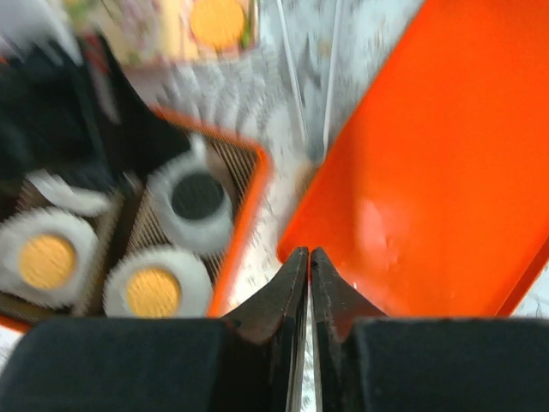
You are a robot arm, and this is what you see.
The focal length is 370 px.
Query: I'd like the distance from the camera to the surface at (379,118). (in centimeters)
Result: 31.9
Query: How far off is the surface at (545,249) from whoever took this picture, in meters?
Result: 0.302
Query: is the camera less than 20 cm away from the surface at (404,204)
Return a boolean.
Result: false
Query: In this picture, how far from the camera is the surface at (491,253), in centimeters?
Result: 31.0
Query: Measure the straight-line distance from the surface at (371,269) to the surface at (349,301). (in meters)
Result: 0.250
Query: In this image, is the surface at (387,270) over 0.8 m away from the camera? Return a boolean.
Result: false
